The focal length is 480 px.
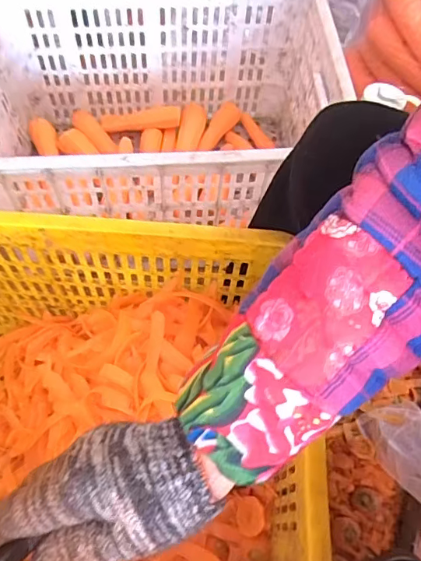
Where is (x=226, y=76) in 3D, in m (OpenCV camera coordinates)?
(0.028, -0.372, 0.905)

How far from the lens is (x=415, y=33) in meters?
0.785

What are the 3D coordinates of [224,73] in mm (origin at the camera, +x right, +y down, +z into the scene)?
(25, -375, 899)

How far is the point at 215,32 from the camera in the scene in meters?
0.818

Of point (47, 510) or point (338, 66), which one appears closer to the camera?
point (47, 510)

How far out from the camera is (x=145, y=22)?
2.598 ft

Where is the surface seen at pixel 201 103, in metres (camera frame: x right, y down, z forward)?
(-0.017, -0.338, 0.946)

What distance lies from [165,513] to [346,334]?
0.130 meters

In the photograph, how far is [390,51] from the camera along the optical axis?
2.712ft

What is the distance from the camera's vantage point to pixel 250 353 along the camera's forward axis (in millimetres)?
252

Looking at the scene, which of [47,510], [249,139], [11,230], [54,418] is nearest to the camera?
[47,510]

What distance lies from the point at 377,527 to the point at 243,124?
29.24 inches

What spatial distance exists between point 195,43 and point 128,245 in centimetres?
47.8

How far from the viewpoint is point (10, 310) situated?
706mm

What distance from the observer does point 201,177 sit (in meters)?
0.642

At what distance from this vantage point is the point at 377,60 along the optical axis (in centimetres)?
86.6

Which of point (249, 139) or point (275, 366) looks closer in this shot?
point (275, 366)

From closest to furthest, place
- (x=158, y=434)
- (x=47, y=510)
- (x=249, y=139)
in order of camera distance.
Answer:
(x=47, y=510)
(x=158, y=434)
(x=249, y=139)

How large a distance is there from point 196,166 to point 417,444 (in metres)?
0.467

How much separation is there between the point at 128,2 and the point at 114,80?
0.470ft

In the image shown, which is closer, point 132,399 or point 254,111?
point 132,399

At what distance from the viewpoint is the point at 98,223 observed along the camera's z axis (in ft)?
1.660

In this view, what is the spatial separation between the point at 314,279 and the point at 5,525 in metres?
0.207
